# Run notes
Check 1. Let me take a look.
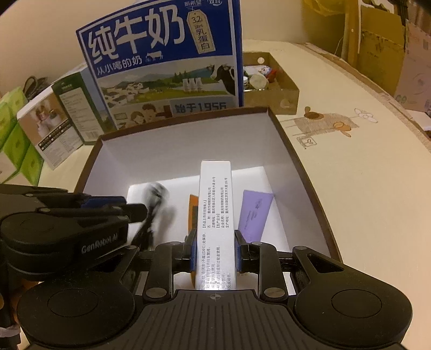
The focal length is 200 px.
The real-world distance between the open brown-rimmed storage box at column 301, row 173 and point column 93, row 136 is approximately forty-seven centimetres.
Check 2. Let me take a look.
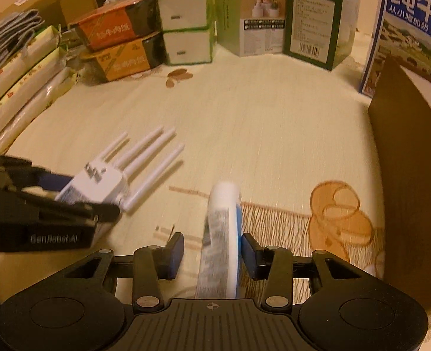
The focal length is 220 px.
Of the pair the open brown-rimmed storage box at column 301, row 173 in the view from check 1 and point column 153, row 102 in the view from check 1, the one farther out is point column 153, row 102 in the view from check 1.
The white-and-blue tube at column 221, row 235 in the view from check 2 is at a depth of thirteen centimetres.
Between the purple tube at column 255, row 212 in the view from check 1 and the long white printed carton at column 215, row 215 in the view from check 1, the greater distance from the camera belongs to the purple tube.
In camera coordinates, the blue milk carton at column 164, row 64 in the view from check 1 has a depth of twenty-two centimetres.
